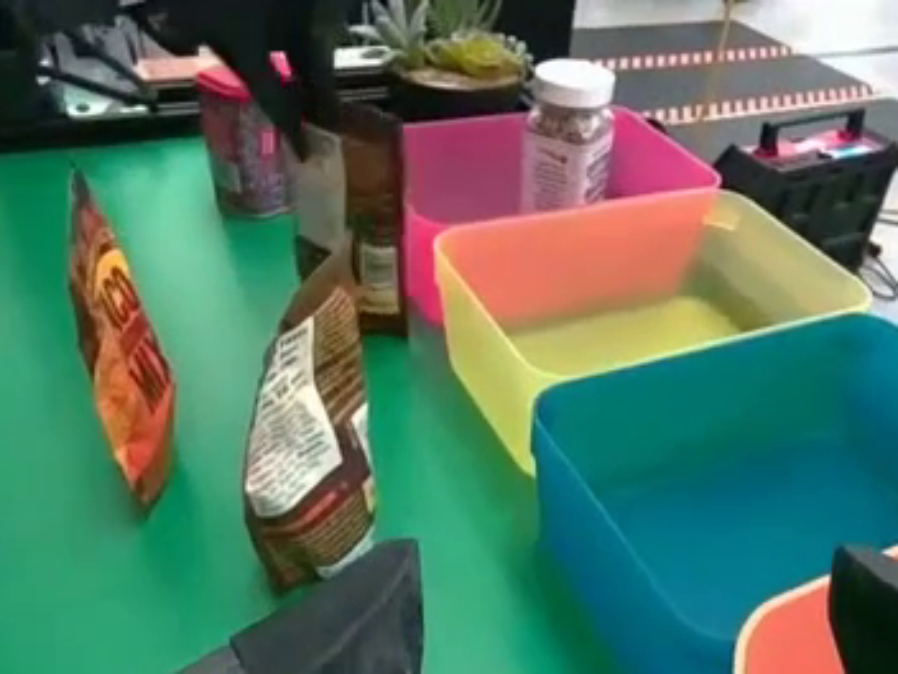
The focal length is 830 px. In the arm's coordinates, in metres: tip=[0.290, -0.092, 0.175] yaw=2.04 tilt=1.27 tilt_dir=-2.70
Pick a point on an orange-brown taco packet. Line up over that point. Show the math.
Orange-brown taco packet: at (133, 391)
Spot straight below the gripper: below the image
Gap right in the image ~ -0.160 m
Gap up in the image ~ 0.177 m
Image right, in the arm's axes = (cos(yaw), sin(yaw)) = (cos(2.04), sin(2.04)) = (-0.452, 0.892)
Image up, in the arm's axes = (-sin(yaw), cos(yaw)) = (-0.892, -0.452)
Move = gap right * image right + gap up * image up = -0.160 * (-0.452, 0.892) + 0.177 * (-0.892, -0.452) = (-0.086, -0.223) m
Target = tip + move = (0.290, -0.092) + (-0.086, -0.223) = (0.204, -0.315) m
Length of the move = sqrt((-0.086)**2 + (-0.223)**2) = 0.239 m
Lined up before moving (within 0.02 m)? 0.239 >= 0.02, so no
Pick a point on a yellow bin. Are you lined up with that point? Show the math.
Yellow bin: at (605, 287)
Spot straight below the gripper: below the image
Gap right in the image ~ 0.027 m
Gap up in the image ~ 0.344 m
Image right, in the arm's axes = (cos(yaw), sin(yaw)) = (cos(2.04), sin(2.04)) = (-0.452, 0.892)
Image up, in the arm's axes = (-sin(yaw), cos(yaw)) = (-0.892, -0.452)
Move = gap right * image right + gap up * image up = 0.027 * (-0.452, 0.892) + 0.344 * (-0.892, -0.452) = (-0.319, -0.131) m
Target = tip + move = (0.290, -0.092) + (-0.319, -0.131) = (-0.029, -0.223) m
Length of the move = sqrt((-0.319)**2 + (-0.131)**2) = 0.345 m
Lined up (within 0.02 m)? 0.345 >= 0.02, so no
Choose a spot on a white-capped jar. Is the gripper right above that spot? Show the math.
White-capped jar: at (572, 118)
Spot straight below the gripper: below the image
Gap right in the image ~ 0.001 m
Gap up in the image ~ 0.396 m
Image right, in the arm's axes = (cos(yaw), sin(yaw)) = (cos(2.04), sin(2.04)) = (-0.452, 0.892)
Image up, in the arm's axes = (-sin(yaw), cos(yaw)) = (-0.892, -0.452)
Move = gap right * image right + gap up * image up = 0.001 * (-0.452, 0.892) + 0.396 * (-0.892, -0.452) = (-0.354, -0.178) m
Target = tip + move = (0.290, -0.092) + (-0.354, -0.178) = (-0.064, -0.270) m
Length of the move = sqrt((-0.354)**2 + (-0.178)**2) = 0.396 m
Lined up (within 0.02 m)? 0.396 >= 0.02, so no
